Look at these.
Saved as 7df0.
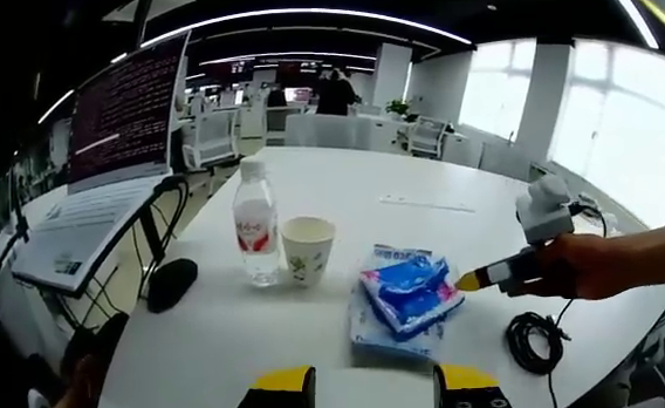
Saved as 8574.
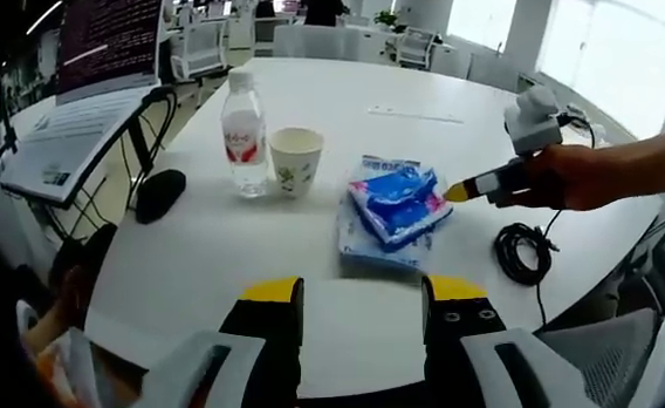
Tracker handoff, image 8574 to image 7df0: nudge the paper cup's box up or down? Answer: Down.
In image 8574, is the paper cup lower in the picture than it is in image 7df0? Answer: No.
